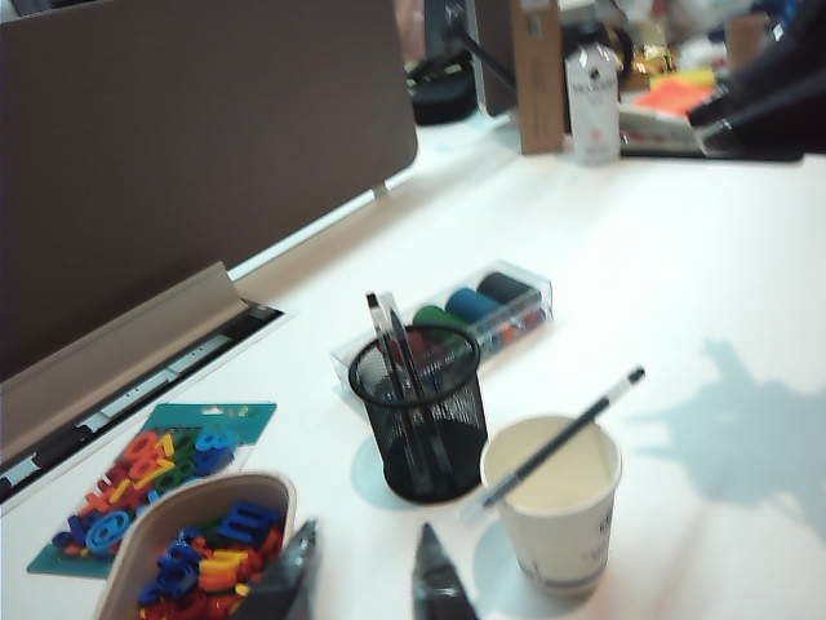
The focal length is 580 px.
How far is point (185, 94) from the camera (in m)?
0.659
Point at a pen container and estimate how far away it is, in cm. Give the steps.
Pixel: (420, 448)
Edges: (410, 325), (426, 501)
Size in pixels = √((426 - 410)² + (501 - 325)²) = 177 px
Physical size ≈ 12.4 cm
Depth = focal length · physical size / size in pixels = 580 · 12.4 / 177 = 40.6 cm
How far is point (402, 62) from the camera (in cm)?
90.2
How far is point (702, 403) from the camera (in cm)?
43.9
